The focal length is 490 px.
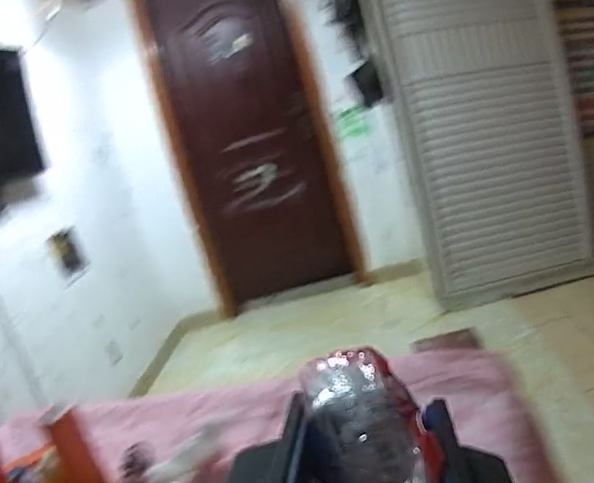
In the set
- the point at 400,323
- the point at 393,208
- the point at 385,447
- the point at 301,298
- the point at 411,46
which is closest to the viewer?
the point at 385,447

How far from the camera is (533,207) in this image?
6.493ft

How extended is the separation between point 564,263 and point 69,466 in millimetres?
2241

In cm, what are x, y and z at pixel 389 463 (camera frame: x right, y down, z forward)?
(1.9, 4.7, 9.5)

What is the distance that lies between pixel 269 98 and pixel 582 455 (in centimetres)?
234.5

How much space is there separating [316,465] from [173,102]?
283.1 centimetres

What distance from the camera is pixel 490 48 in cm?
182.8

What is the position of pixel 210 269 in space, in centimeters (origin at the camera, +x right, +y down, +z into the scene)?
(-51.1, 15.6, 282.9)

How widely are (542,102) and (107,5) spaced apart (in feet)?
7.923

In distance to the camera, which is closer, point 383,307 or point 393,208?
point 383,307

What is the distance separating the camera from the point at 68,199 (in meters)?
2.075

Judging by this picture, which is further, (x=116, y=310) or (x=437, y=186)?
(x=116, y=310)

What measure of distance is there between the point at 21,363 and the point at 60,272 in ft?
1.641

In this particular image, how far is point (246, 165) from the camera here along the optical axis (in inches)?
109.10

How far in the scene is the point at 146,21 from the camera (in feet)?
8.319

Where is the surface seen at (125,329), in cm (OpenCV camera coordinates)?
(-86.2, 41.2, 228.2)

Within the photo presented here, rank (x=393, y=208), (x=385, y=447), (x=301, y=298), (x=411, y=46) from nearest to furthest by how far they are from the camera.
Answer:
1. (x=385, y=447)
2. (x=411, y=46)
3. (x=393, y=208)
4. (x=301, y=298)

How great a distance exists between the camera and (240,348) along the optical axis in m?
2.449

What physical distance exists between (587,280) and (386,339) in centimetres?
100.1

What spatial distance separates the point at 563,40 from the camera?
181.6 cm

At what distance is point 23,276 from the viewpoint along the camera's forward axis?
1.624 meters

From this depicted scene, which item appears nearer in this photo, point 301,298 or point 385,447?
point 385,447

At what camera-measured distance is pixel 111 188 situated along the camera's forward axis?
2509mm
